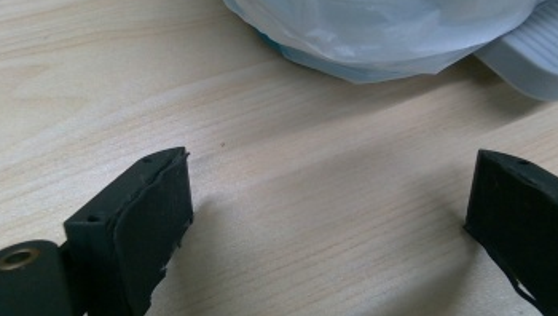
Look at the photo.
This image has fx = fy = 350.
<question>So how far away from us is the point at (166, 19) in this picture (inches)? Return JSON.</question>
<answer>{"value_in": 5.6}</answer>
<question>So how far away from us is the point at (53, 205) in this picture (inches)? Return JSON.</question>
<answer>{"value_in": 4.3}</answer>
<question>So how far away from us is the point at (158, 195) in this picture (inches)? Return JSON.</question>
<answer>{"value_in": 3.0}</answer>
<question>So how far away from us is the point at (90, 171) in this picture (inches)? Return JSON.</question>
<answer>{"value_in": 4.5}</answer>
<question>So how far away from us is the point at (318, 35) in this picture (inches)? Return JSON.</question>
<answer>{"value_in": 3.3}</answer>
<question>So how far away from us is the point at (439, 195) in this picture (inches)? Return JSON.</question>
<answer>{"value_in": 4.1}</answer>
